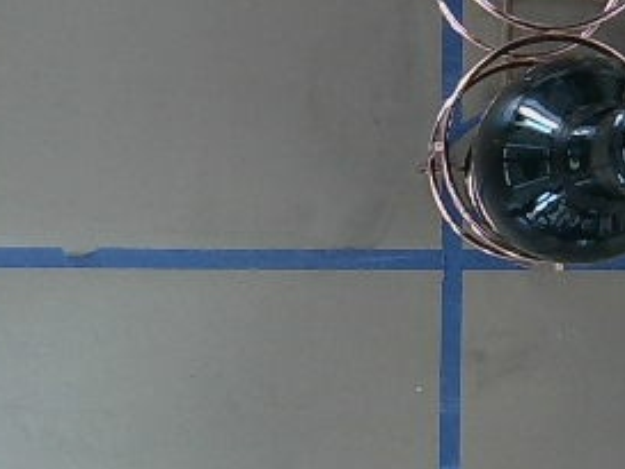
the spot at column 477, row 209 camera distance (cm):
39.9
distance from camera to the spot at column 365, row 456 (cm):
51.6
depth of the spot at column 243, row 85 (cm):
51.8
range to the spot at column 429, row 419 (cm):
51.4
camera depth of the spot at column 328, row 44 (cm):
51.6
